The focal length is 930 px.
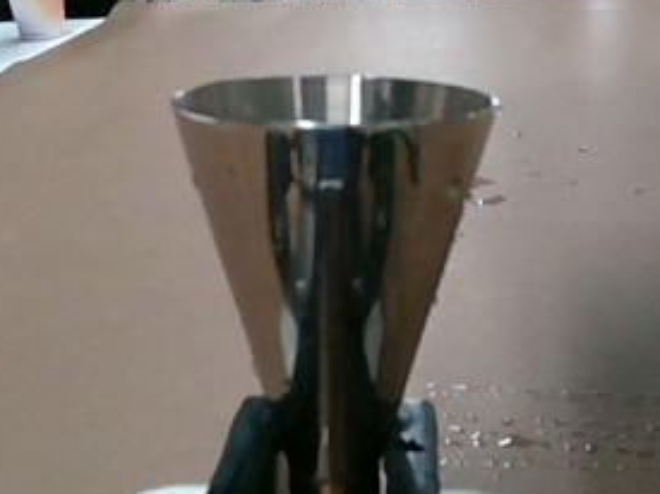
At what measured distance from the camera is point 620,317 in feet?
1.213

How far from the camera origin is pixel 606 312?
14.76 inches

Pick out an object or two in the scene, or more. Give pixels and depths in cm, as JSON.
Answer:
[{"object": "steel jigger", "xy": [332, 245], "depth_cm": 11.9}]

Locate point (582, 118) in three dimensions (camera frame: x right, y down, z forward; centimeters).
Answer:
(17.2, -8.7, 62.0)

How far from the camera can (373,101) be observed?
151mm

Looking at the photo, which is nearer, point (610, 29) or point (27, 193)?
point (27, 193)

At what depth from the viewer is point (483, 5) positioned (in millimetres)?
1062

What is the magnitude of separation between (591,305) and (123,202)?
0.276 meters

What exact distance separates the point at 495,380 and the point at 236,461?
206mm

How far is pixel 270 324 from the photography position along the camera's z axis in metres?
0.130

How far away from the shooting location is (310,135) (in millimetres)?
112

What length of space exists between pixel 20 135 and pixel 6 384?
1.173ft

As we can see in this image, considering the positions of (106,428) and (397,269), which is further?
(106,428)

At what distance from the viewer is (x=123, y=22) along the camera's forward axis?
3.631 ft

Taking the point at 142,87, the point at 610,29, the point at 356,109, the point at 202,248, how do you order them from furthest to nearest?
the point at 610,29
the point at 142,87
the point at 202,248
the point at 356,109

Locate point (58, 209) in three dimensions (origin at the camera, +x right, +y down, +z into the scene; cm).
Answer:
(-15.2, -2.2, 53.5)

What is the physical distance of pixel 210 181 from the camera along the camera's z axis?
4.87 inches

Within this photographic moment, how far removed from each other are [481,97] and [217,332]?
0.876 ft
